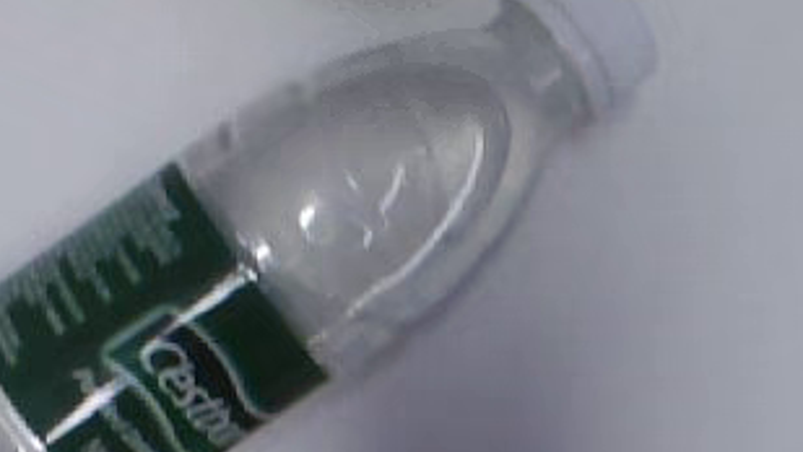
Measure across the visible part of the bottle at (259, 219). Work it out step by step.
Physical size ≈ 6.0 cm
Edges: (203, 140), (364, 367)
Size in pixels = √((364 − 203)² + (367 − 140)²) = 278 px
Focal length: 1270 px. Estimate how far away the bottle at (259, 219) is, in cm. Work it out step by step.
Depth = focal length × physical size / size in pixels = 1270 × 6.0 / 278 = 27.4 cm
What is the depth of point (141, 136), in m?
0.299
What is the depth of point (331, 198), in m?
0.251
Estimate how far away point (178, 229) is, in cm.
25.0
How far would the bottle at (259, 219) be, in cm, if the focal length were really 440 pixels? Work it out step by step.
Depth = focal length × physical size / size in pixels = 440 × 6.0 / 278 = 9.5 cm
